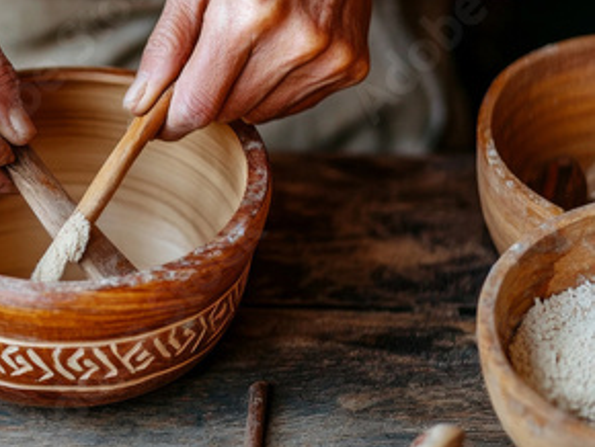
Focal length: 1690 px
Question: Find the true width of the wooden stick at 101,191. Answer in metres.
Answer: 0.011 metres

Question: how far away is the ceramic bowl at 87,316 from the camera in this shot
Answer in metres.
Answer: 0.686 metres

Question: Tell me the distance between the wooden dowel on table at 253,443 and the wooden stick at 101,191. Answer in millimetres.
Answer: 129 millimetres

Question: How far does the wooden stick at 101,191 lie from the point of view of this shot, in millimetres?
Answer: 756 millimetres

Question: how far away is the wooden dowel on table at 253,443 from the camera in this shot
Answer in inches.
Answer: 28.7 inches

